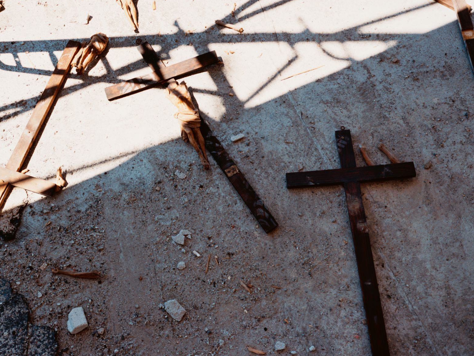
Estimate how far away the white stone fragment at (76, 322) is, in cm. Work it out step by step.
Opposite edges: (72, 309), (79, 331)
Real span ≈ 24.7 cm
Span in the image = √((79 - 72)² + (331 - 309)²) = 23 px
Focal length ≈ 390 px
Distance = focal length · real span / span in the image = 390 · 24.7 / 23 = 418.8 cm
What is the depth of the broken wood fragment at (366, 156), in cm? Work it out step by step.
Opposite edges: (360, 144), (371, 165)
Real span ≈ 27.7 cm
Span in the image = √((371 - 360)² + (165 - 144)²) = 24 px
Distance = focal length · real span / span in the image = 390 · 27.7 / 24 = 450.1 cm
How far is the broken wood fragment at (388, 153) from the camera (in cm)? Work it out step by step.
Opposite edges: (379, 144), (397, 163)
Real span ≈ 30.1 cm
Span in the image = √((397 - 379)² + (163 - 144)²) = 26 px
Distance = focal length · real span / span in the image = 390 · 30.1 / 26 = 451.5 cm
